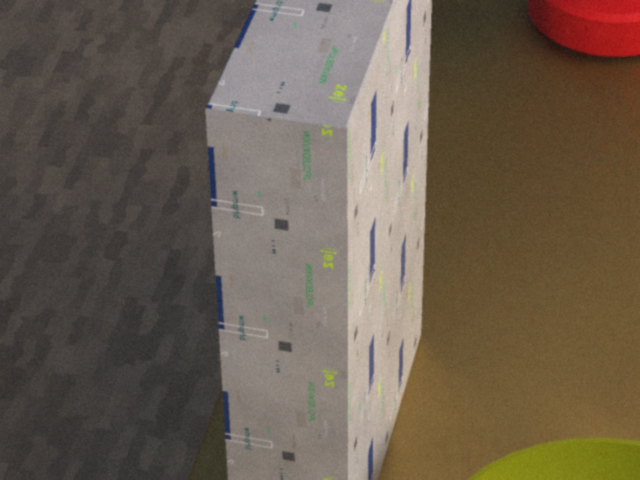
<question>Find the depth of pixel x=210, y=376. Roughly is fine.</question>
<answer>8 ft</answer>
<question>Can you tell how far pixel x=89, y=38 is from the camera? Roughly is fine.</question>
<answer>10 ft</answer>
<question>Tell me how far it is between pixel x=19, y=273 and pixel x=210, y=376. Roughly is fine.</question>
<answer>1 ft</answer>
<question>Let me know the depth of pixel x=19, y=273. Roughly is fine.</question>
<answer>8 ft</answer>
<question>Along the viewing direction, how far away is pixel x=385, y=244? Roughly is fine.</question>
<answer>3 ft</answer>
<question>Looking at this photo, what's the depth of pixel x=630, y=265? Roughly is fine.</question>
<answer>4 ft</answer>
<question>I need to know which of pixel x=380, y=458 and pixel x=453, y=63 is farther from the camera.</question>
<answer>pixel x=453, y=63</answer>
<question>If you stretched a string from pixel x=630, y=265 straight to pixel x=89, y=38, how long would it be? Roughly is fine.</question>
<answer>6 ft</answer>
